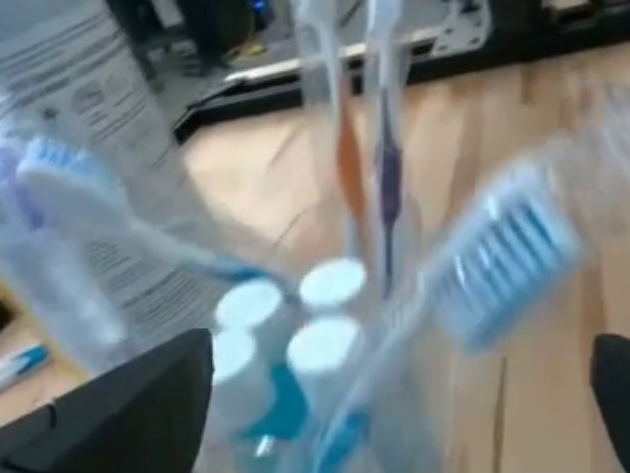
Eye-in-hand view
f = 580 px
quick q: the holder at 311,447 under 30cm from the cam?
yes
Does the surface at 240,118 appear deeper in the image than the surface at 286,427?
yes
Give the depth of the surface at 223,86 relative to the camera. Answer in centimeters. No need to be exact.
approx. 70cm
